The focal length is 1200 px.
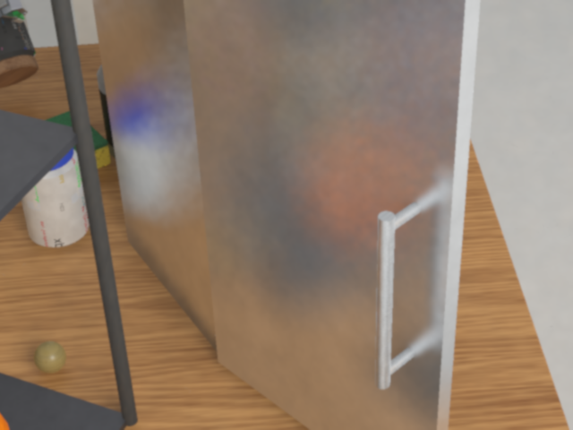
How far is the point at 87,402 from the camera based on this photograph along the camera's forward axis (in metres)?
1.078

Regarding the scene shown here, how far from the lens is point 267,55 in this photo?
0.842 meters

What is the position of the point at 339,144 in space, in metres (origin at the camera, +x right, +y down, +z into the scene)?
(0.037, -0.048, 0.829)

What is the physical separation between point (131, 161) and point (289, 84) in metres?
0.356

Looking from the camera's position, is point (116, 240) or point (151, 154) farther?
point (116, 240)

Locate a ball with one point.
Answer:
[49, 356]

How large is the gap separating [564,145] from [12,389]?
1.619 m

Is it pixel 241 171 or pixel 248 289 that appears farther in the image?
pixel 248 289

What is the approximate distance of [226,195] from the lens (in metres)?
0.969

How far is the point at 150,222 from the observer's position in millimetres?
1172

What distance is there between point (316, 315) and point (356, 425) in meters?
0.105

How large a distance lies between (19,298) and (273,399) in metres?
0.297

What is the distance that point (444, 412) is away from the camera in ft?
2.959

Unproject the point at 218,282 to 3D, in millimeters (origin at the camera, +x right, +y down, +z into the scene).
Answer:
(-59, 59, 1046)

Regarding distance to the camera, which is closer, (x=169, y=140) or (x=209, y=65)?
(x=209, y=65)

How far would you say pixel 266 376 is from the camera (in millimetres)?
1063

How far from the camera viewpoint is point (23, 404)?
42.46 inches

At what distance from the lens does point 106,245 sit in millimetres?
937
